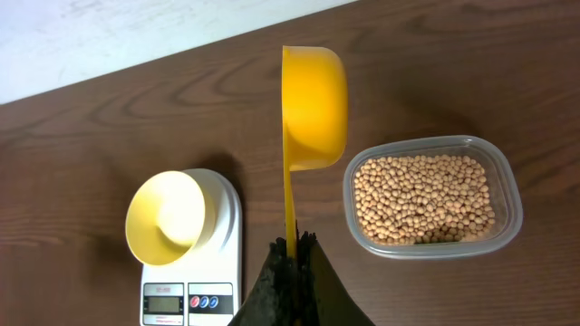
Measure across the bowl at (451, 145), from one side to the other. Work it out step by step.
Actual span ~ 12.1 cm
Opposite edges: (426, 138), (438, 258)
Apparent span = sqrt((438 - 426)**2 + (258 - 138)**2) = 121 px
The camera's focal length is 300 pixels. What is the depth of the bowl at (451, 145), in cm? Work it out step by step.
Depth = focal length * actual span / apparent span = 300 * 12.1 / 121 = 30.0 cm
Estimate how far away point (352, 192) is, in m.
0.323
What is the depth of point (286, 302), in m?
0.067
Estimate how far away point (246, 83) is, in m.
0.502
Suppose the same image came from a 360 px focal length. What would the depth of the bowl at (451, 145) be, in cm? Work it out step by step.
Depth = focal length * actual span / apparent span = 360 * 12.1 / 121 = 36.0 cm
